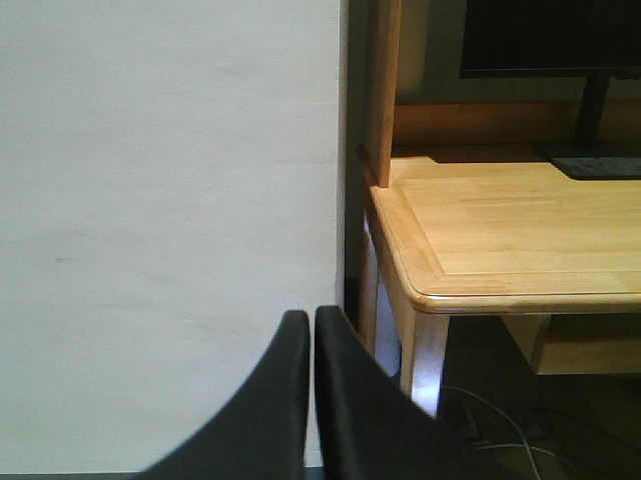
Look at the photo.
[request] Estimate the distance from the camera to the point at 94,341. (Unit: m) Reply in plain English.
[reply] Somewhere near 0.887 meters.
[request] depth from camera for the point at 180,185
(Unit: m) Reply in plain English.
[reply] The point at 180,185 sits about 0.765 meters away.
[request] How much is the distance from the point at 154,392 to the point at 81,54 (m)? Reply in plain English.
[reply] It's about 0.610 meters.
[request] Quick one: the point at 154,392 or the point at 545,190, which is farther out from the camera? Reply in plain English.
[reply] The point at 154,392 is the farther one.
[request] From this vantage point, how far off is the point at 81,54 (m)? Reply in plain English.
[reply] 0.679 meters, roughly.
[request] Would the point at 456,385 be more than 3 meters from the camera in this shot?
[reply] no
